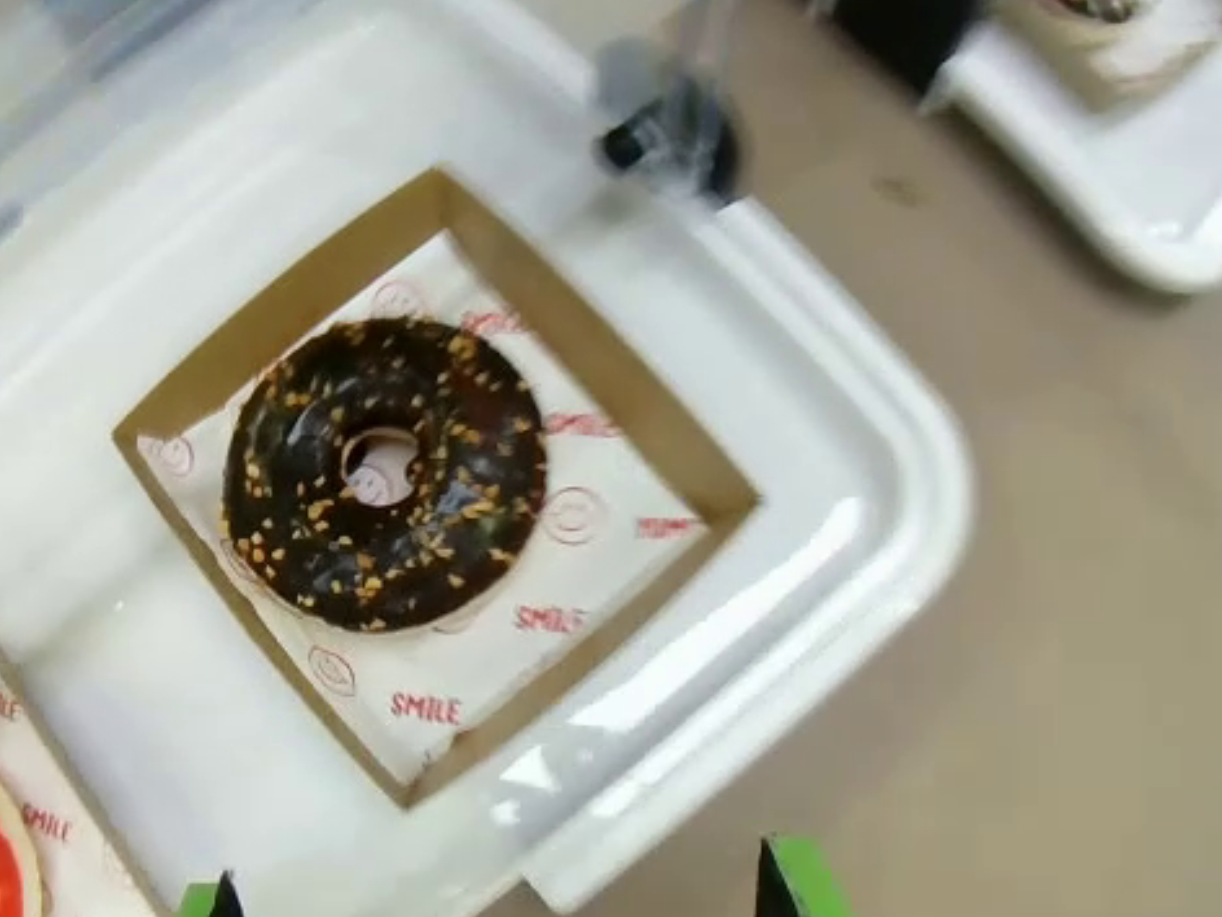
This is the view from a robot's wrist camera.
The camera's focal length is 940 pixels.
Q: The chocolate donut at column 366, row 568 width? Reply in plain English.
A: For the chocolate donut at column 366, row 568, the width is 8.8 centimeters.
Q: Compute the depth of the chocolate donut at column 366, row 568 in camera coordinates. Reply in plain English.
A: Measured from the camera, the chocolate donut at column 366, row 568 is 24.1 centimeters away.
